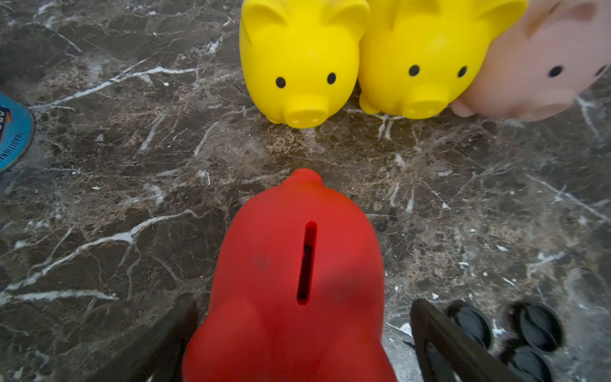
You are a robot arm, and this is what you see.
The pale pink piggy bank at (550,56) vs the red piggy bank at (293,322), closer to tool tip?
The red piggy bank sits closer.
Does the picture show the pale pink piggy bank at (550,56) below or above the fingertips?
In the picture, the pale pink piggy bank at (550,56) is above the fingertips.
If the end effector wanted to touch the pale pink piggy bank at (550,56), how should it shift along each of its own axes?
It's 0.181 m right, 0.099 m up and 0.118 m forward.
